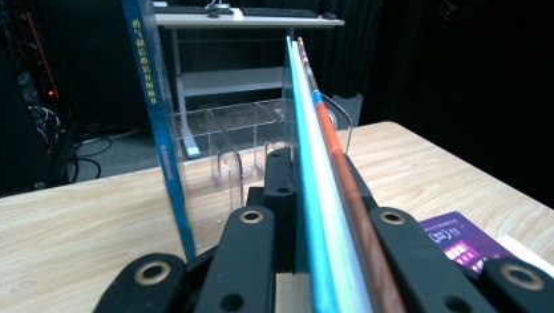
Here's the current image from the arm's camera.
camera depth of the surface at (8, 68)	1085 millimeters
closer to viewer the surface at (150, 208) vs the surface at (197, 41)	the surface at (150, 208)
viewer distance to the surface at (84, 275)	327 millimeters
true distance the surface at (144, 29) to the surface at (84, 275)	306 millimeters
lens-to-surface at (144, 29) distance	155 millimeters
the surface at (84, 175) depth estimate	1504 millimeters
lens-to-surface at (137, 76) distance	1532 millimeters
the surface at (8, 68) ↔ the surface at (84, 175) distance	605 millimeters
